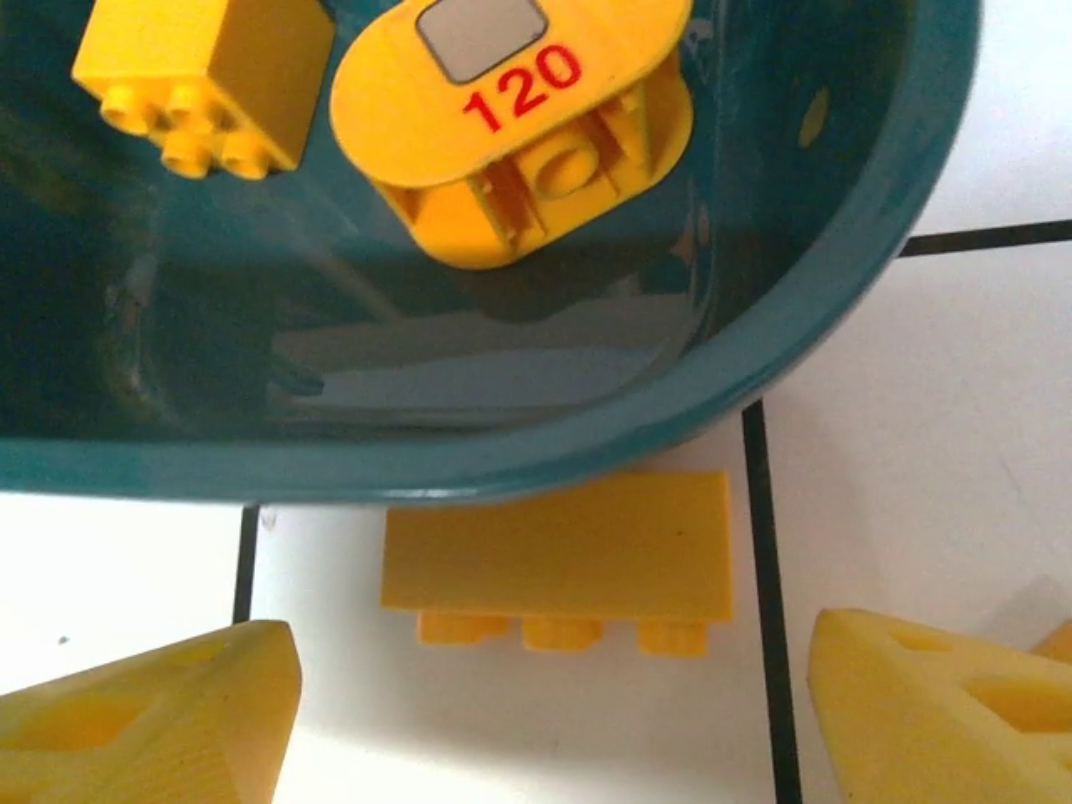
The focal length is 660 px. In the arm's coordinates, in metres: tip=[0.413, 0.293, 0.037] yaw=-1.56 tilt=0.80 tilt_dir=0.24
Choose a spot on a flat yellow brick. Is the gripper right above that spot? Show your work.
Flat yellow brick: pixel (558, 566)
Where the gripper would land: (550, 653)
Gap right in the image ≈ 0.003 m
Gap up in the image ≈ 0.012 m
Image right, in the arm's axes = (cos(yaw), sin(yaw)) = (cos(-1.56), sin(-1.56)) = (0.011, -1.000)
Image up, in the arm's axes = (-sin(yaw), cos(yaw)) = (1.000, 0.011)
Move = gap right × image right + gap up × image up = 0.003 × (0.011, -1.000) + 0.012 × (1.000, 0.011) = (0.012, -0.003) m
Target = tip + move = (0.413, 0.293) + (0.012, -0.003) = (0.425, 0.290) m
Length of the move = √(0.012² + (-0.003)²) = 0.012 m
Lined up (within 0.02 m)? 0.012 < 0.02, so yes
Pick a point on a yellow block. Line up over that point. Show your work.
Yellow block: pixel (201, 76)
Where the gripper would land: (550, 653)
Gap right in the image ≈ -0.060 m
Gap up in the image ≈ 0.102 m
Image right, in the arm's axes = (cos(yaw), sin(yaw)) = (cos(-1.56), sin(-1.56)) = (0.011, -1.000)
Image up, in the arm's axes = (-sin(yaw), cos(yaw)) = (1.000, 0.011)
Move = gap right × image right + gap up × image up = -0.060 × (0.011, -1.000) + 0.102 × (1.000, 0.011) = (0.101, 0.061) m
Target = tip + move = (0.413, 0.293) + (0.101, 0.061) = (0.514, 0.354) m
Length of the move = √(0.101² + 0.061²) = 0.118 m
Lined up before moving (within 0.02 m)? 0.118 ≥ 0.02, so no
